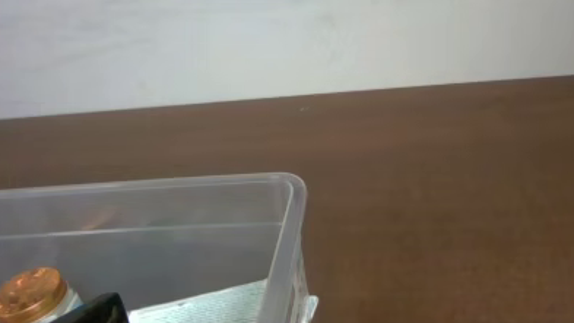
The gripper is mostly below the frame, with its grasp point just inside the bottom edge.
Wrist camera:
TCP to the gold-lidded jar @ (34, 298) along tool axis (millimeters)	140
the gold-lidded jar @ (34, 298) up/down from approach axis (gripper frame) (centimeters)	down 12.6
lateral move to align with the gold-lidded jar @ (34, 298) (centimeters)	left 19.0
